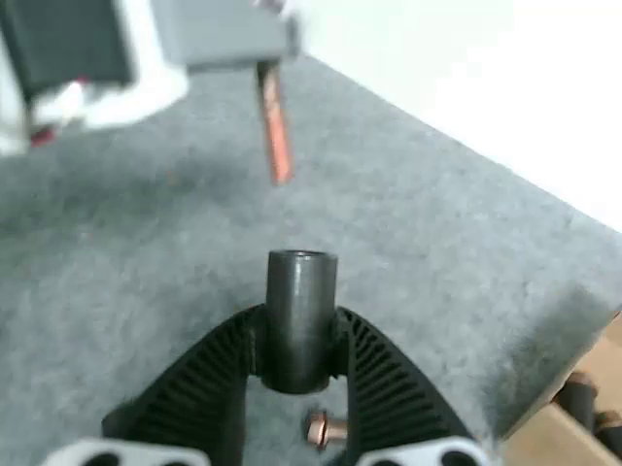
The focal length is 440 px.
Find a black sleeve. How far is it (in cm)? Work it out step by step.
Position in the image: (300, 314)
Edges: (267, 319), (335, 325)
Apparent size = √((335 - 267)² + (325 - 319)²) = 68 px
Real size ≈ 1.9 cm
Distance from the camera = focal length · real size / apparent size = 440 · 1.9 / 68 = 12.3 cm
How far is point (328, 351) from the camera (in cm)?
12.0
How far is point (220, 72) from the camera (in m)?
0.466
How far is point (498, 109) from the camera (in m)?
0.430
